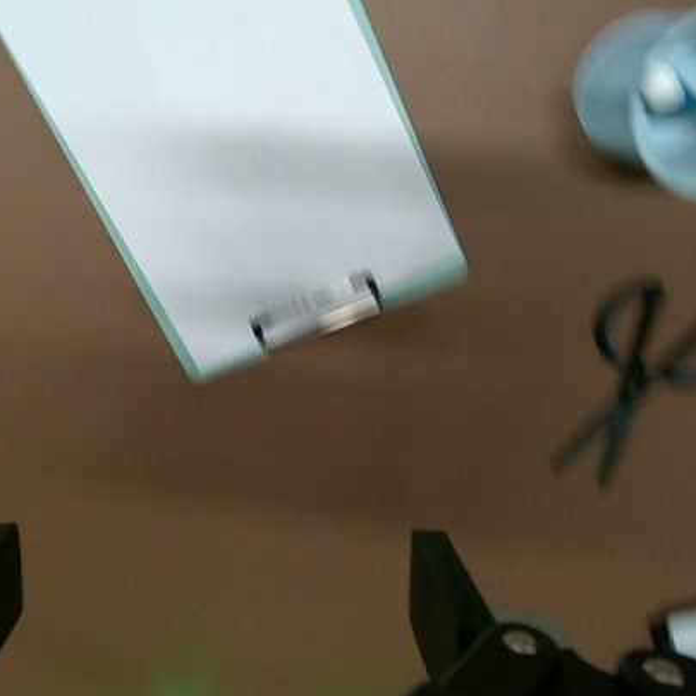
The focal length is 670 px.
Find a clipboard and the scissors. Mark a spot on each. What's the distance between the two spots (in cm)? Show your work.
Clipboard: at (186, 35), depth ≈ 43.0 cm
Scissors: at (679, 368), depth ≈ 46.8 cm
Gap in the image plane ≈ 41.0 cm
Depth gap = 46.8 − 43.0 = 3.8 cm
Total distance = √(gap in the image plane² + depth gap²) = √(41.0² + 3.8²) = 41.2 cm
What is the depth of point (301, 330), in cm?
48.4
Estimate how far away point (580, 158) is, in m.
0.430
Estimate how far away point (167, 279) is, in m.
0.488
